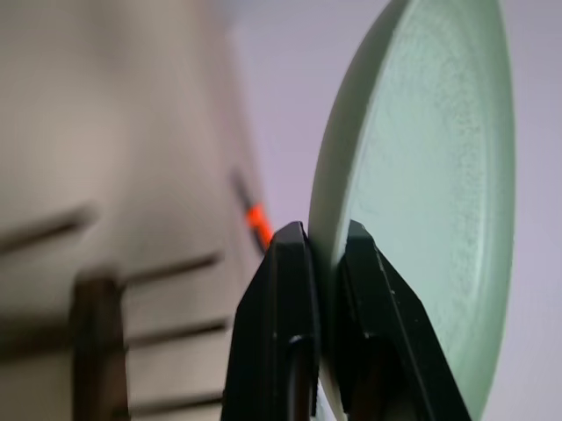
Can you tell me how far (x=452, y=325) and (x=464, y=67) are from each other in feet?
0.429

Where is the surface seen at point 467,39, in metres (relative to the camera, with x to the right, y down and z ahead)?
(0.086, -0.077, 0.155)

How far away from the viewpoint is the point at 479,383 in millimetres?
170

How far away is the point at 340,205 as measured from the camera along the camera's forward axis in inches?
2.86

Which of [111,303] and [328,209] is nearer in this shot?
[328,209]

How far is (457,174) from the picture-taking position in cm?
18.4

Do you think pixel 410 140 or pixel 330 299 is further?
pixel 410 140

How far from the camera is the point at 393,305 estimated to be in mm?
65

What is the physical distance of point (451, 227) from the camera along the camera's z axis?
185mm

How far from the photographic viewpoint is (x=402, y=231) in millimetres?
146

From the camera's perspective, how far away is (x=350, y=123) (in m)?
0.075

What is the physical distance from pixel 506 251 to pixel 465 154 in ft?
0.218

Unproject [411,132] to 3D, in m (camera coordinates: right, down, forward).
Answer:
(0.055, -0.032, 0.141)

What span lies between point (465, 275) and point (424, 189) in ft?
0.239

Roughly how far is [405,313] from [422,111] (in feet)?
0.355

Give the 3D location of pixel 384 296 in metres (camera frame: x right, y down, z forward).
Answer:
(0.020, 0.017, 0.066)

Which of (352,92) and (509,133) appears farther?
(509,133)

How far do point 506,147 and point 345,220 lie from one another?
0.176 meters

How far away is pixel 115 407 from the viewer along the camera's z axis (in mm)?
207

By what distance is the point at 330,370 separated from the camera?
0.229 ft

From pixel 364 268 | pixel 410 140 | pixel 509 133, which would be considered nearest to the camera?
pixel 364 268

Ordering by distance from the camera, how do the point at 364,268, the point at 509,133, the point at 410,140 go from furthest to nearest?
the point at 509,133, the point at 410,140, the point at 364,268
